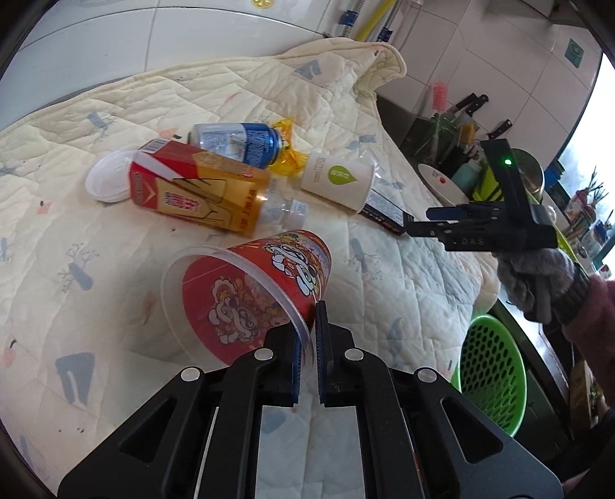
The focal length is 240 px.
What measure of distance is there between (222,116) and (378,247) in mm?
303

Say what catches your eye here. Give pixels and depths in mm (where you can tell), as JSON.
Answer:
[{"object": "green mesh basket", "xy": [492, 369]}, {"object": "red cartoon-printed plastic cup", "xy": [261, 292]}, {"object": "quilted cloth", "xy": [115, 238], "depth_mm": 174}, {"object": "white lid", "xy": [106, 180]}]

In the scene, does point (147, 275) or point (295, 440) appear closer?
point (295, 440)

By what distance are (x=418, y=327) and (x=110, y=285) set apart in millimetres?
308

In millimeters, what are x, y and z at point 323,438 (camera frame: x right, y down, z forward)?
(10, 143, 135)

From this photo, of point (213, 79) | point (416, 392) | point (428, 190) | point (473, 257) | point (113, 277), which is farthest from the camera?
point (428, 190)

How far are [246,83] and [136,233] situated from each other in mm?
295

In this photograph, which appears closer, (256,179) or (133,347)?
(133,347)

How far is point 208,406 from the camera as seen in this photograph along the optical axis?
6.1cm

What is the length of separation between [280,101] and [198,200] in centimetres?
25.4

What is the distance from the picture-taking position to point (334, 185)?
278mm

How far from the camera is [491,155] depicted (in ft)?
0.50

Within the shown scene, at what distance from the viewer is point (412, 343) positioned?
0.710 feet

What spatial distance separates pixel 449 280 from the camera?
11.87 inches

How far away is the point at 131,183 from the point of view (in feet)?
0.57

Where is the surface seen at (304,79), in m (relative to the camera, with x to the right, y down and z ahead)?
(-0.008, -0.287, 0.330)

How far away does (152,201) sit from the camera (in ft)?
0.62

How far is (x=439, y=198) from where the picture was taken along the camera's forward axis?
45.9 cm
